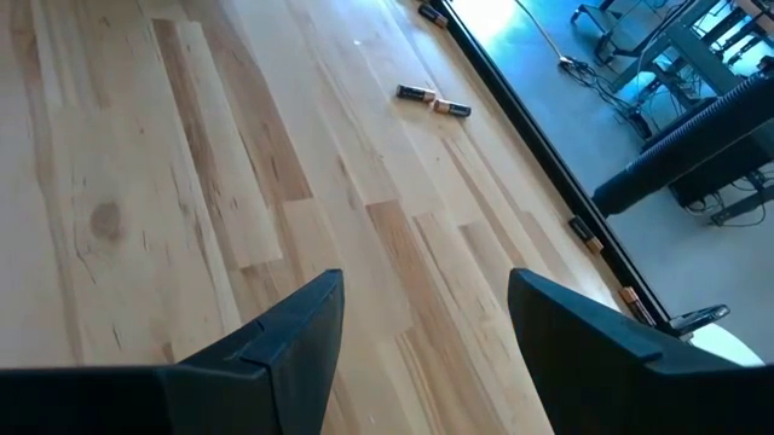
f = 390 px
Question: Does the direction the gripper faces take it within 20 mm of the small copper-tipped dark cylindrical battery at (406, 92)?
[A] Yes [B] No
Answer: [B]

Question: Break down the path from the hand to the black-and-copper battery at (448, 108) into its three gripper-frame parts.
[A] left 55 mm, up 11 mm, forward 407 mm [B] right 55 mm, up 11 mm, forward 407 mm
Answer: [B]

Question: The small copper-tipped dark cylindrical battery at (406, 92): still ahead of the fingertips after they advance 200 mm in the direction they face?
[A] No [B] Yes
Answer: [B]

